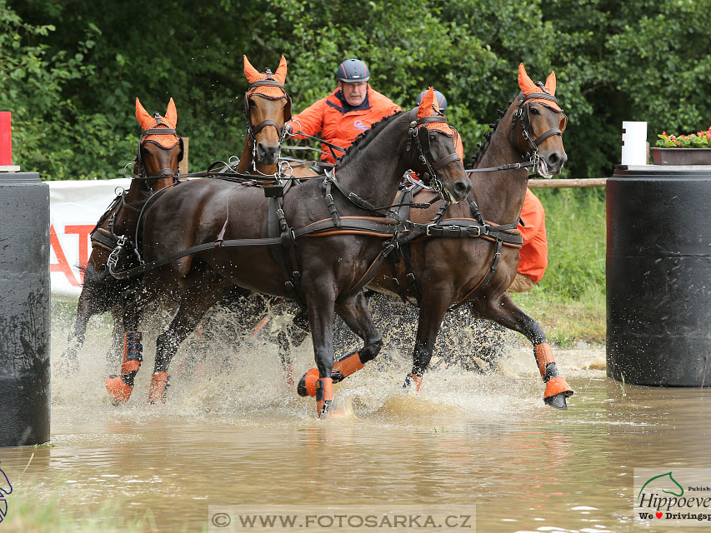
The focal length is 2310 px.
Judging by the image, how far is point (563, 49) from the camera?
33.4m

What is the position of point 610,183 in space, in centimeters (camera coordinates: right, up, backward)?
(197, 64, -1787)

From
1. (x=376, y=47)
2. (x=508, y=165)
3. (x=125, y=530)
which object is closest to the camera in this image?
(x=125, y=530)

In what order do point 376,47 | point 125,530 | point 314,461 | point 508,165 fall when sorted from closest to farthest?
point 125,530, point 314,461, point 508,165, point 376,47

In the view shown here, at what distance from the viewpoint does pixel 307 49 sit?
99.5 ft

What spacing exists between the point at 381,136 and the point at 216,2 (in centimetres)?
1922

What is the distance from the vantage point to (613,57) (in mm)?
33646

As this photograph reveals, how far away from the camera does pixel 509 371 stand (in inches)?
746

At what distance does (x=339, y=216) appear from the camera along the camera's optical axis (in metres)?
14.4

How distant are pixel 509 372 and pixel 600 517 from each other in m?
9.62

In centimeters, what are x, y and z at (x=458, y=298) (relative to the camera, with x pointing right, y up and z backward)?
(69, -21, -1544)

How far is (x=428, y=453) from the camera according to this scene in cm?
1203

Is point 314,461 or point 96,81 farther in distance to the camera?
point 96,81

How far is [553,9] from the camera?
34.9 metres

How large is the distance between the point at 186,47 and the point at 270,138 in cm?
1793

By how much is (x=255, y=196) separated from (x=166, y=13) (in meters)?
17.9

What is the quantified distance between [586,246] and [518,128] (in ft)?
36.7

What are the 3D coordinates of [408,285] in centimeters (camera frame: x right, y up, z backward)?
(36, -13, -1549)

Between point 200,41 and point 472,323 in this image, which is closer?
point 472,323

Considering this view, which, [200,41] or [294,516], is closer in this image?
[294,516]

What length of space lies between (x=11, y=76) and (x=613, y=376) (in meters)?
12.3

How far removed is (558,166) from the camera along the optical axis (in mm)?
15000

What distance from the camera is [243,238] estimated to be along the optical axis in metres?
15.3
